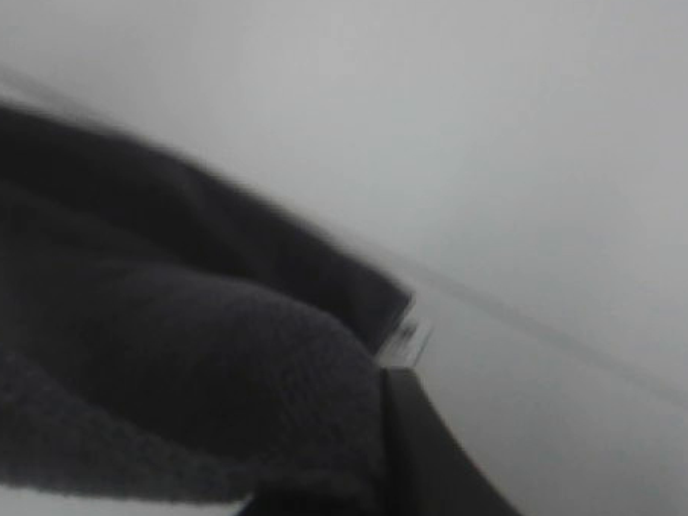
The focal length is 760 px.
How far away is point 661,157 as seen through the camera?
43.9 cm

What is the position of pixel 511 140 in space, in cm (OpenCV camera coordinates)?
(9.4, -6.6, 42.3)

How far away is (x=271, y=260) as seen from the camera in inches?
14.38

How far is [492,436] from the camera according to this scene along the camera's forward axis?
0.354 meters

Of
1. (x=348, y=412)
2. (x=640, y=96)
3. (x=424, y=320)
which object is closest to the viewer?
(x=348, y=412)

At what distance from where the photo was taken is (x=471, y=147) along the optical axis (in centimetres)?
41.5

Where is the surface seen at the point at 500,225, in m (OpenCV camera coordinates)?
(0.083, -0.017, 0.400)

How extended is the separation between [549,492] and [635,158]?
200 mm

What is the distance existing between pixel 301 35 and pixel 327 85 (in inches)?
1.35

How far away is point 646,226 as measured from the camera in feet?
1.373

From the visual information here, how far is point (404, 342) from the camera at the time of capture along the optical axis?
0.366 m

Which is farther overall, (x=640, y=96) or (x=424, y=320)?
(x=640, y=96)

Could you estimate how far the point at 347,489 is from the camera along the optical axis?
0.085 metres

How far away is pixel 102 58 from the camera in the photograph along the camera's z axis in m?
0.385

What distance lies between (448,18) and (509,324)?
0.622 ft

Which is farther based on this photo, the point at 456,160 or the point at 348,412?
the point at 456,160

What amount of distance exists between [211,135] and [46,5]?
0.109 m
